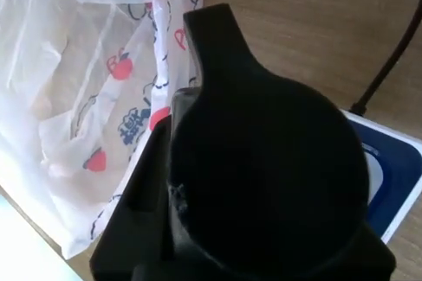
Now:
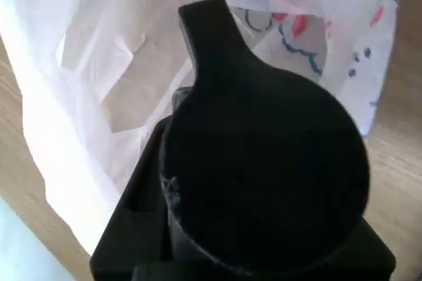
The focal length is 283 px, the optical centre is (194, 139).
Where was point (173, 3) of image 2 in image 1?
[79, 8]
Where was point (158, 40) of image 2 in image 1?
[73, 41]
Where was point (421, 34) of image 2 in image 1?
out of view
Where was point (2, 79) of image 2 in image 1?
out of view
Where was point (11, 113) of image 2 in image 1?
out of view
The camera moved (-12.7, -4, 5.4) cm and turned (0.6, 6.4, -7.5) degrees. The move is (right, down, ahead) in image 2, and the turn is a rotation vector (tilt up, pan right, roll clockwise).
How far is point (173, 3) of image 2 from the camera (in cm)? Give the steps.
Match in image 1: (79, 8)
Lens distortion: small
With the camera's turn undone = (79, 8) rotated by (-0.6, -6.4, 7.5) degrees = (60, -12)
Disparity in x = 60 - 173 = -113 px
Pixels from centre = 60 - 194 = -134 px
Depth = (focal length × move right - pixels from centre × move ahead) / disparity = (283 × (-12.7) - (-134) × 5.4) / (-113) = (-3594.1 - (-723.6)) / (-113) = -2870.5 / (-113) = 25.4 cm
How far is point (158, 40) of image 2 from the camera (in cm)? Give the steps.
Match in image 1: (73, 41)
Lens distortion: small
With the camera's turn undone = (73, 41) rotated by (-0.6, -6.4, 7.5) degrees = (49, 21)
Disparity in x = 49 - 158 = -109 px
Pixels from centre = 49 - 194 = -145 px
Depth = (focal length × move right - pixels from centre × move ahead) / disparity = (283 × (-12.7) - (-145) × 5.4) / (-109) = (-3594.1 - (-783)) / (-109) = -2811.1 / (-109) = 25.8 cm
